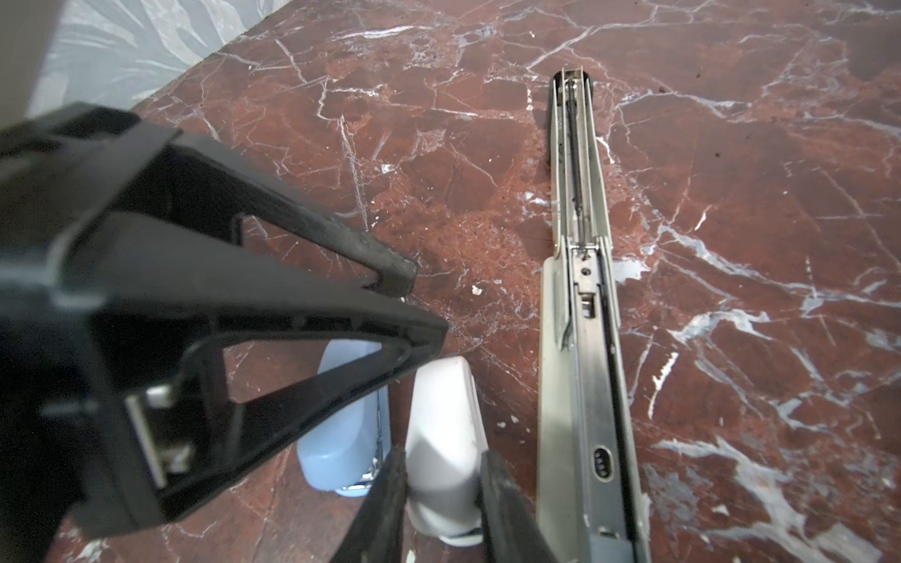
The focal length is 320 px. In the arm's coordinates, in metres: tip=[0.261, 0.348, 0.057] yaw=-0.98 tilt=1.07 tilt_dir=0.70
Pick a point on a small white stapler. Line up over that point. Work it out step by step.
Small white stapler: pixel (444, 414)
Going straight down, the gripper lands at: (435, 465)
Error right in the picture ≈ 0.003 m
Error up in the picture ≈ 0.013 m
Picture right, in the arm's axes = (cos(yaw), sin(yaw)) = (cos(-0.98), sin(-0.98)) = (0.557, -0.830)
Picture up, in the arm's axes = (-sin(yaw), cos(yaw)) = (0.830, 0.557)
Move = error right × picture right + error up × picture up = 0.003 × (0.557, -0.830) + 0.013 × (0.830, 0.557) = (0.012, 0.005) m
Target = tip + move = (0.261, 0.348) + (0.012, 0.005) = (0.273, 0.353) m
Length of the move = √(0.012² + 0.005²) = 0.013 m
Lined up already (within 0.02 m)? 0.013 < 0.02, so yes
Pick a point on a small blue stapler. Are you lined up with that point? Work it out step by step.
Small blue stapler: pixel (341, 439)
Going straight down, the gripper lands at: (435, 465)
Error right in the picture ≈ -0.035 m
Error up in the picture ≈ 0.009 m
Picture right, in the arm's axes = (cos(yaw), sin(yaw)) = (cos(-0.98), sin(-0.98)) = (0.557, -0.830)
Picture up, in the arm's axes = (-sin(yaw), cos(yaw)) = (0.830, 0.557)
Move = error right × picture right + error up × picture up = -0.035 × (0.557, -0.830) + 0.009 × (0.830, 0.557) = (-0.012, 0.034) m
Target = tip + move = (0.261, 0.348) + (-0.012, 0.034) = (0.249, 0.382) m
Length of the move = √((-0.012)² + 0.034²) = 0.036 m
Lined up (within 0.02 m)? 0.036 ≥ 0.02, so no
